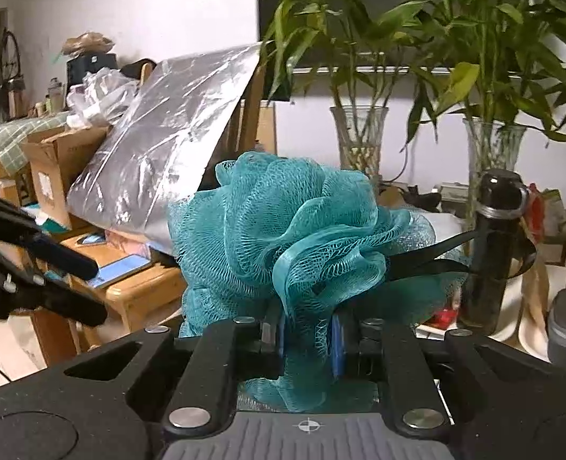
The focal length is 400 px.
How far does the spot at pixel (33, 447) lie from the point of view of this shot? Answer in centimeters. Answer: 4 cm
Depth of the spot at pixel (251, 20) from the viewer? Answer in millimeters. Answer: 1366 mm
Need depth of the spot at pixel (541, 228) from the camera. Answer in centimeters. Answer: 81 cm
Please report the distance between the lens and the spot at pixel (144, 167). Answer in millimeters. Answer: 918 mm
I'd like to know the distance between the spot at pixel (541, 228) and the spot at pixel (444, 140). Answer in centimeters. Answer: 46 cm
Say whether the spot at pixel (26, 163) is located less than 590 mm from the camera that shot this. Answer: no
